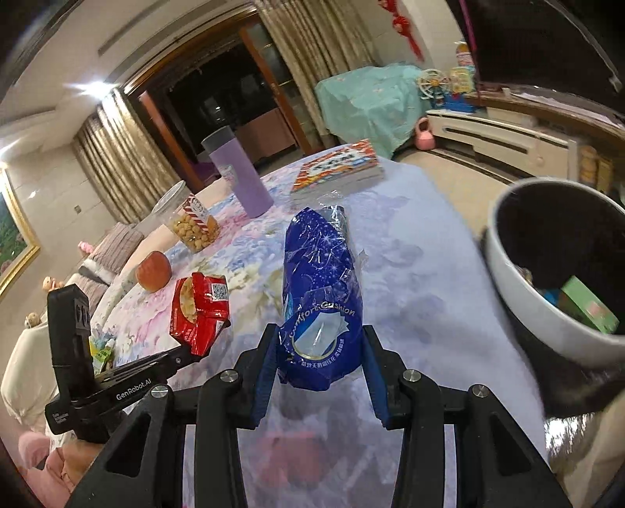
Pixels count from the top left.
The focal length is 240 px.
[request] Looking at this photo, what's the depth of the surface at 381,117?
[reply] 1433 mm
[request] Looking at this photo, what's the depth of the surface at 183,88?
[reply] 2284 mm
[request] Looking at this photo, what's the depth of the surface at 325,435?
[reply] 128 mm
